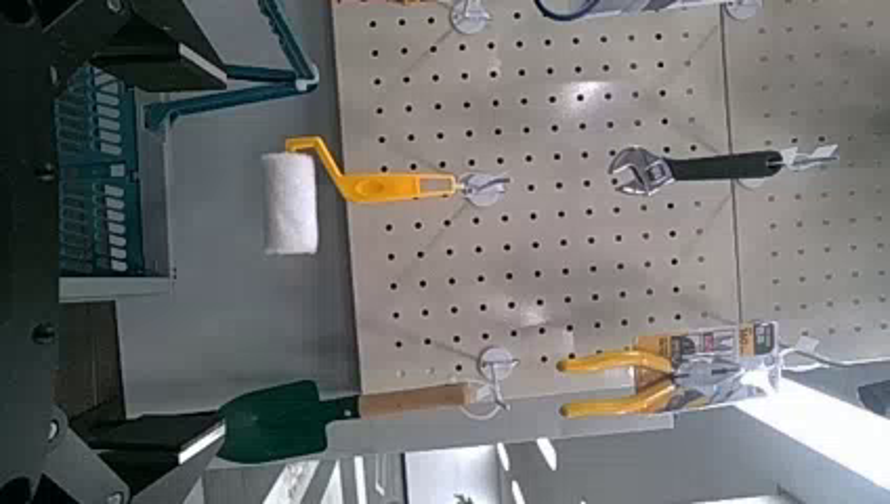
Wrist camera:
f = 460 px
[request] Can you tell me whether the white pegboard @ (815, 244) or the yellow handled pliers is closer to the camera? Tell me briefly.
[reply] Looks like the yellow handled pliers.
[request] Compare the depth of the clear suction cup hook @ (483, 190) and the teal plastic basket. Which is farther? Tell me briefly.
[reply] The clear suction cup hook, by depth.
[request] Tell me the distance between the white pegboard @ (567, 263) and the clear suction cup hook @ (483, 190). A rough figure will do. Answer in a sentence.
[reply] They're about 4 inches apart.
